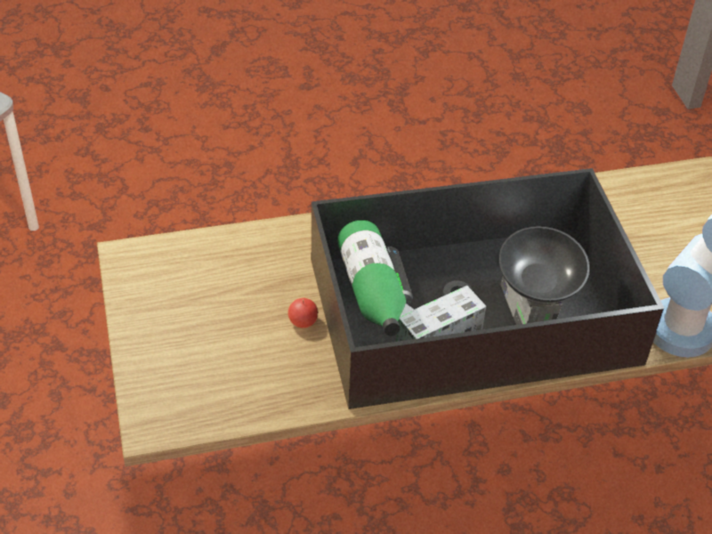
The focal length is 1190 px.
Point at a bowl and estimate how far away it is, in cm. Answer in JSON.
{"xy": [543, 264], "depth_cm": 237.8}
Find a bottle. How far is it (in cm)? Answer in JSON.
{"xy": [372, 275], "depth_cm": 226.4}
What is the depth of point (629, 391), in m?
3.120
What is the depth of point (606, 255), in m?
2.460
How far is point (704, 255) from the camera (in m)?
2.210
